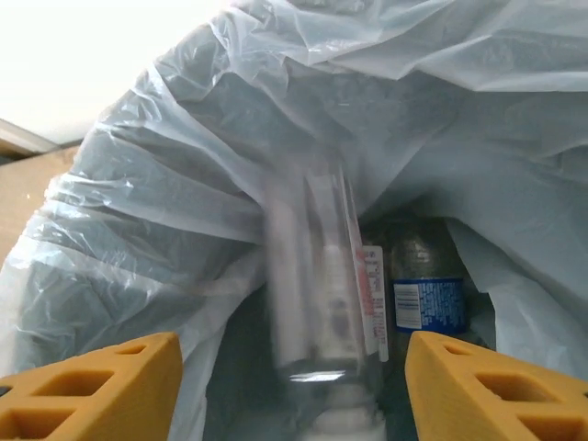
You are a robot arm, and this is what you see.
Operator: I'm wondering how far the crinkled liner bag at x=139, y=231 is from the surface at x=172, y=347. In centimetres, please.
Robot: approx 10.2 cm
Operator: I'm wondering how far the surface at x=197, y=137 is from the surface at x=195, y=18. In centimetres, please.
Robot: approx 25.5 cm
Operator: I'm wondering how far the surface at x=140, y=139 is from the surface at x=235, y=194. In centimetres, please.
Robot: approx 7.0 cm
